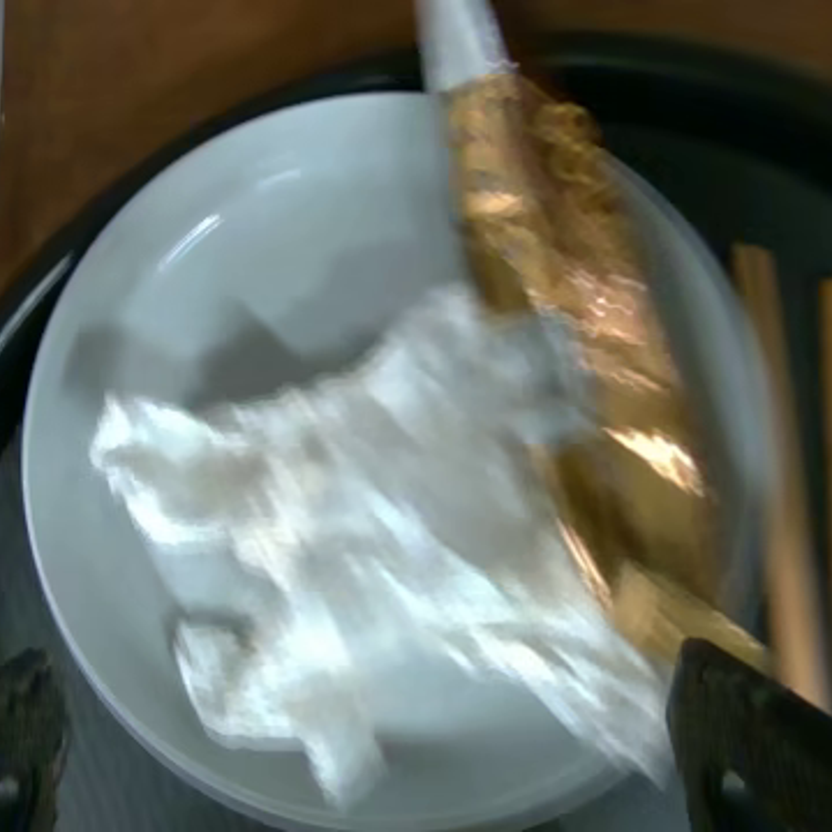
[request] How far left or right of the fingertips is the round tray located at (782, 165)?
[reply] Right 4.4 inches.
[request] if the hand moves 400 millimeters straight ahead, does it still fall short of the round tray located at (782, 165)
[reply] Nope.
